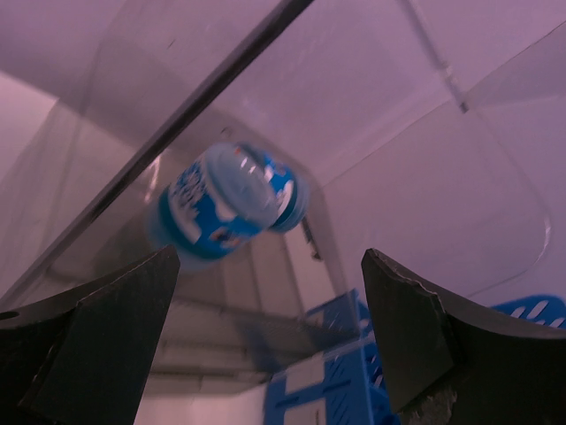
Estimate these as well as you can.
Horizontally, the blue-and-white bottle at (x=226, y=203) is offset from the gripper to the left.
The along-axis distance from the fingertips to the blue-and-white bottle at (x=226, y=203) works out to 60 millimeters.
